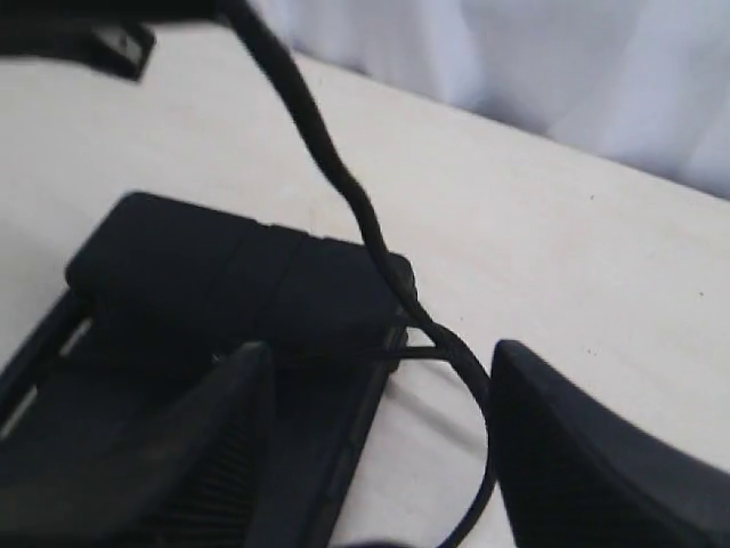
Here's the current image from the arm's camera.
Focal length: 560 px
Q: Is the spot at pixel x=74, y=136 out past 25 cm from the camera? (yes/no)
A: Yes
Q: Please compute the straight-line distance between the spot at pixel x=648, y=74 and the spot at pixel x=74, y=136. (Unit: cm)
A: 47.7
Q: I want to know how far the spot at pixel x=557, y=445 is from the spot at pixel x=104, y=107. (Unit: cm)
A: 55.1
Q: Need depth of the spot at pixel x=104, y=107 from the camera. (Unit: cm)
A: 53.6
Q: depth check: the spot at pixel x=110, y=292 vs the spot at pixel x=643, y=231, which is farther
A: spot at pixel x=643, y=231
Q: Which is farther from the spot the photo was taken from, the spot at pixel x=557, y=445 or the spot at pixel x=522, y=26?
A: spot at pixel x=522, y=26
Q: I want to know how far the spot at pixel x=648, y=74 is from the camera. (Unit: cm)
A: 40.0
